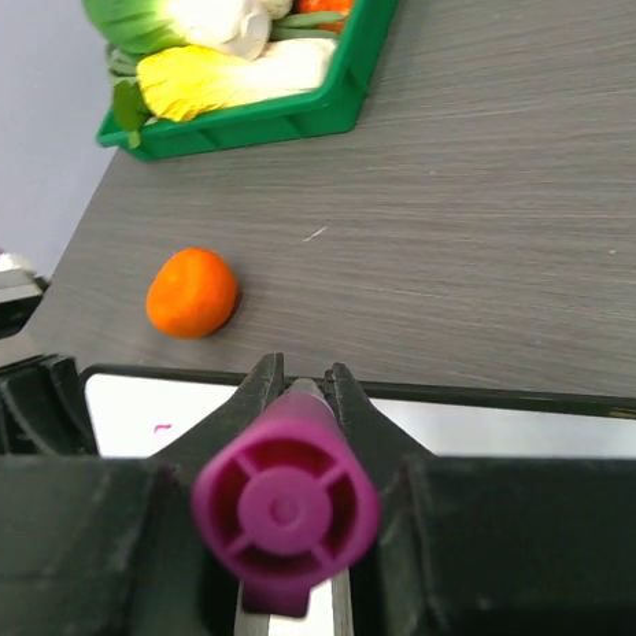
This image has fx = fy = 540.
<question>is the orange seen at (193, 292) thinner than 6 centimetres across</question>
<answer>Nope</answer>
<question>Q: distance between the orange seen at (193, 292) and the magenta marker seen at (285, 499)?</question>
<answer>40.7 centimetres</answer>
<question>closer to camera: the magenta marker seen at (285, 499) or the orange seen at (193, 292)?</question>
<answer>The magenta marker</answer>
